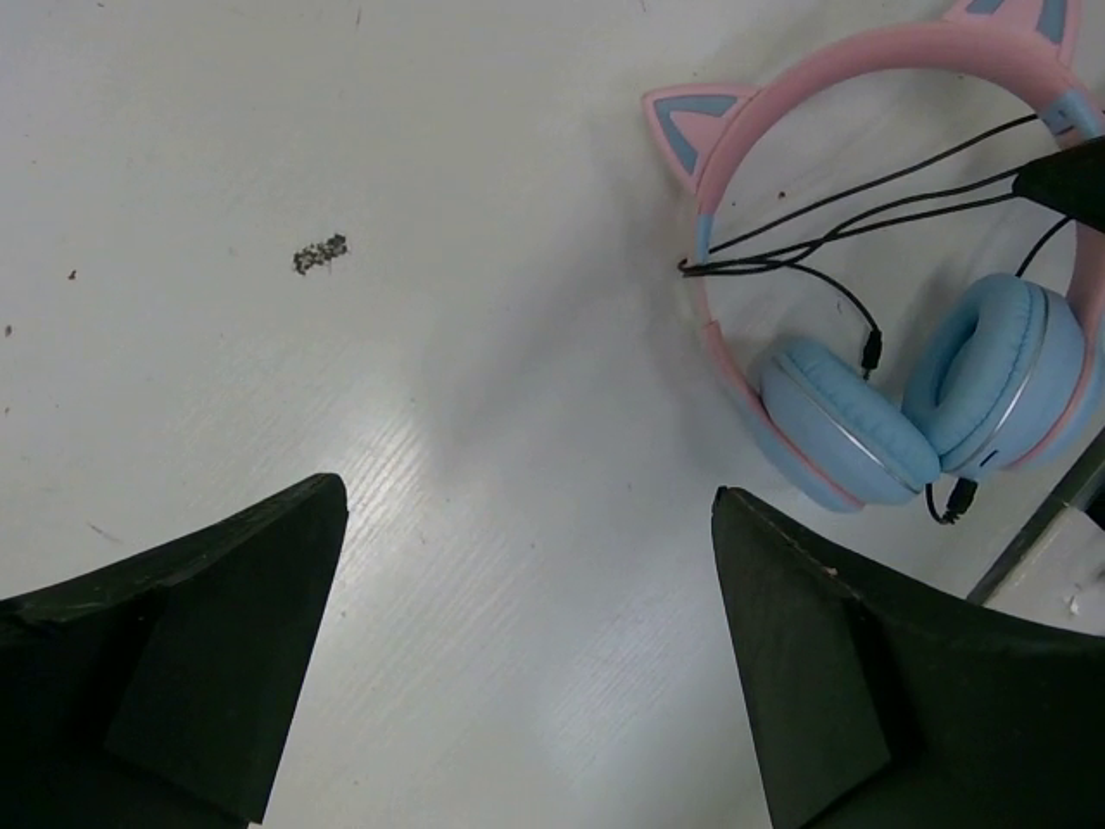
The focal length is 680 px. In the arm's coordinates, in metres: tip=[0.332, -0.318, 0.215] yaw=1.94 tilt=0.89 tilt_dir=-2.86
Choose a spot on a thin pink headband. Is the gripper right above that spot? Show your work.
Thin pink headband: pixel (1014, 44)
Going straight down, the gripper lands at: (504, 452)
Gap right in the image ≈ 0.199 m
Gap up in the image ≈ 0.166 m
Image right, in the arm's axes = (cos(yaw), sin(yaw)) = (cos(1.94), sin(1.94)) = (-0.361, 0.933)
Image up, in the arm's axes = (-sin(yaw), cos(yaw)) = (-0.933, -0.361)
Move = gap right × image right + gap up × image up = 0.199 × (-0.361, 0.933) + 0.166 × (-0.933, -0.361) = (-0.227, 0.126) m
New position = tip + move = (0.332, -0.318) + (-0.227, 0.126) = (0.105, -0.192) m
Length of the move = √((-0.227)² + 0.126²) = 0.260 m
Lined up (within 0.02 m)? 0.260 ≥ 0.02, so no
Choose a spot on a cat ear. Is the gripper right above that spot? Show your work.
Cat ear: pixel (688, 116)
Going straight down, the gripper lands at: (504, 452)
Gap right in the image ≈ 0.089 m
Gap up in the image ≈ 0.165 m
Image right, in the arm's axes = (cos(yaw), sin(yaw)) = (cos(1.94), sin(1.94)) = (-0.361, 0.933)
Image up, in the arm's axes = (-sin(yaw), cos(yaw)) = (-0.933, -0.361)
Move = gap right × image right + gap up × image up = 0.089 × (-0.361, 0.933) + 0.165 × (-0.933, -0.361) = (-0.186, 0.023) m
New position = tip + move = (0.332, -0.318) + (-0.186, 0.023) = (0.146, -0.295) m
Length of the move = √((-0.186)² + 0.023²) = 0.187 m
Lined up (within 0.02 m)? 0.187 ≥ 0.02, so no
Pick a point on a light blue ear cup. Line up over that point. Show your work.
Light blue ear cup: pixel (995, 375)
Going straight down, the gripper lands at: (504, 452)
Gap right in the image ≈ 0.202 m
Gap up in the image ≈ 0.035 m
Image right, in the arm's axes = (cos(yaw), sin(yaw)) = (cos(1.94), sin(1.94)) = (-0.361, 0.933)
Image up, in the arm's axes = (-sin(yaw), cos(yaw)) = (-0.933, -0.361)
Move = gap right × image right + gap up × image up = 0.202 × (-0.361, 0.933) + 0.035 × (-0.933, -0.361) = (-0.106, 0.176) m
New position = tip + move = (0.332, -0.318) + (-0.106, 0.176) = (0.226, -0.142) m
Length of the move = √((-0.106)² + 0.176²) = 0.205 m
Lined up before moving (within 0.02 m)? 0.205 ≥ 0.02, so no
